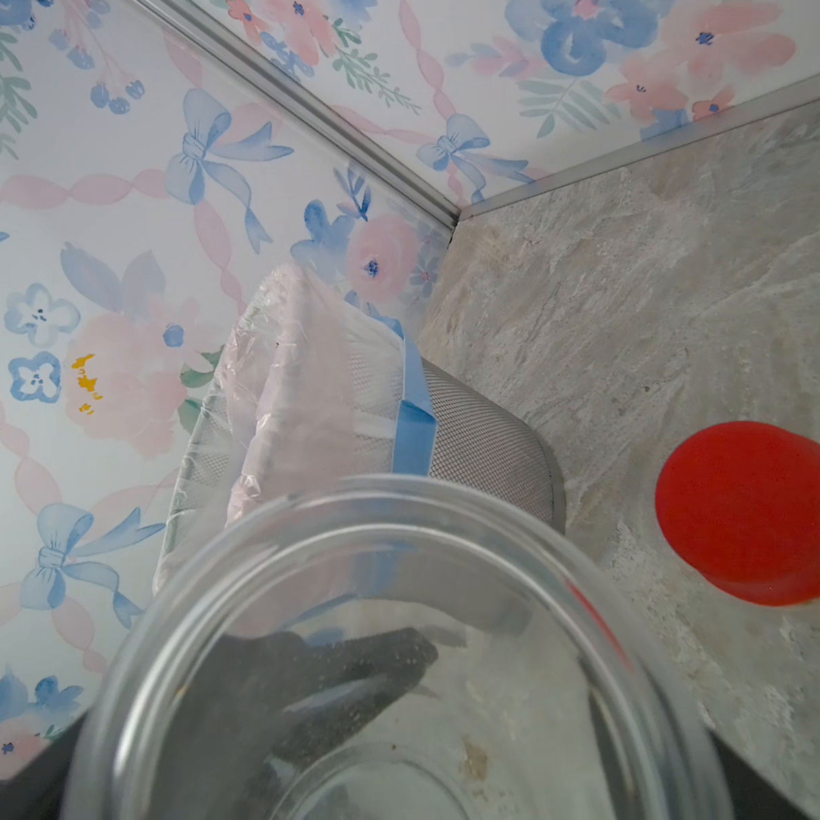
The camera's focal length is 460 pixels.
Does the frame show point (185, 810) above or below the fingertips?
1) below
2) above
1
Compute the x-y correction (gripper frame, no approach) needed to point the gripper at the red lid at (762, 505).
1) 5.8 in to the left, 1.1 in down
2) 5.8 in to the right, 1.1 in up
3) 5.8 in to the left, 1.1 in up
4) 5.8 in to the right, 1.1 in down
4
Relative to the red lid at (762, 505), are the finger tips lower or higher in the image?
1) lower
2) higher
1
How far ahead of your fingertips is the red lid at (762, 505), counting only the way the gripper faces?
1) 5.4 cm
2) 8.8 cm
2
